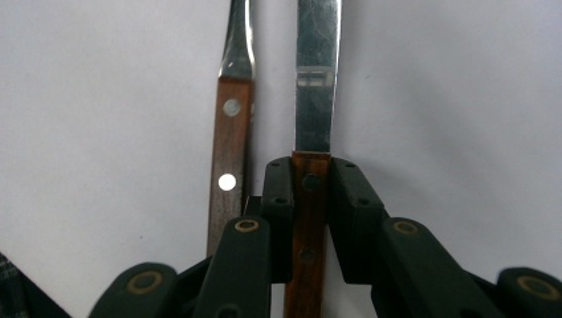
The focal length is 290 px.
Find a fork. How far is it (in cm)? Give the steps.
Position in the image: (228, 153)
Edge pixels: (215, 127), (249, 129)
Span in pixels = √((249 - 215)² + (129 - 127)²) = 34 px
True span ≈ 1.2 cm
Depth = focal length × true span / span in pixels = 290 × 1.2 / 34 = 10.2 cm
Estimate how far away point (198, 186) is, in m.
0.11
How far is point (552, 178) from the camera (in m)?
0.10
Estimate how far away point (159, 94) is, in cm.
11.1
